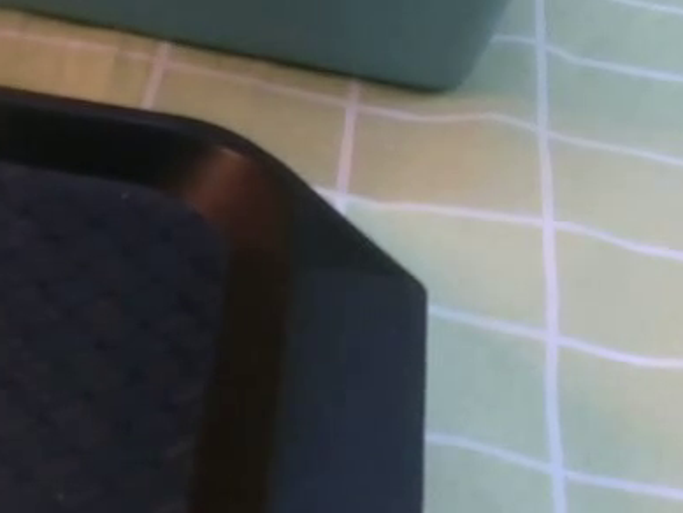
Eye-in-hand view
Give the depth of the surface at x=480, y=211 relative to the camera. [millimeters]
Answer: Roughly 358 mm.
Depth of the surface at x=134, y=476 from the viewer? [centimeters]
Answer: Maybe 26.9 cm.
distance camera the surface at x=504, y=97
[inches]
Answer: The surface at x=504, y=97 sits about 15.7 in away.
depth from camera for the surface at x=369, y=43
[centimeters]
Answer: It's 37.9 cm away.
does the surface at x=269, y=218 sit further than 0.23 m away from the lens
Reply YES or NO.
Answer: YES.
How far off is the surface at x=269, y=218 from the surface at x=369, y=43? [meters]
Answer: About 0.075 m apart.
